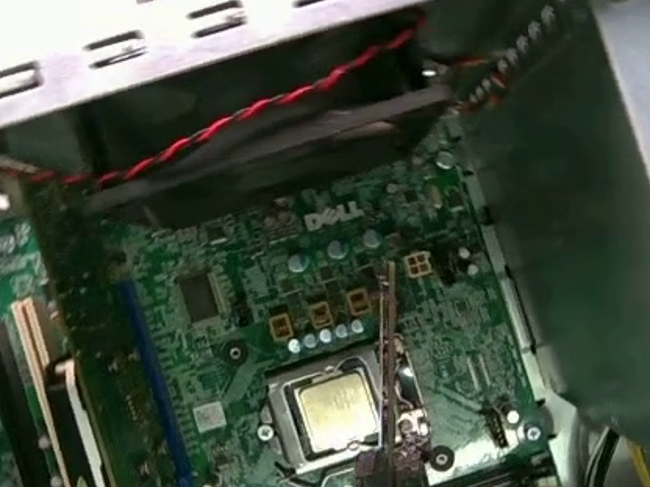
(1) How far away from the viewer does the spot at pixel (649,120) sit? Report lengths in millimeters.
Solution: 144 millimeters
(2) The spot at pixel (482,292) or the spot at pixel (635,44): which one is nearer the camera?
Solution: the spot at pixel (635,44)
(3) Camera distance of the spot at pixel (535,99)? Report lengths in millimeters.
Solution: 196 millimeters
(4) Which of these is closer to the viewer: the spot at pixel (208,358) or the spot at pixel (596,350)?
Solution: the spot at pixel (596,350)
